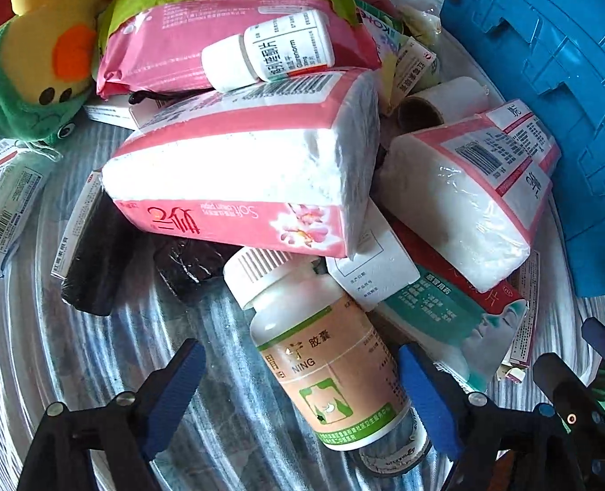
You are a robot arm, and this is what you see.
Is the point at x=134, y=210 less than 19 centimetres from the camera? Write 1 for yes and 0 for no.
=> 1
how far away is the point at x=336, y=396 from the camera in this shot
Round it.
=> 10 centimetres
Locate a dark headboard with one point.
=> Can't see any dark headboard
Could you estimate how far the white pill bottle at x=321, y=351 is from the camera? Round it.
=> 10 centimetres
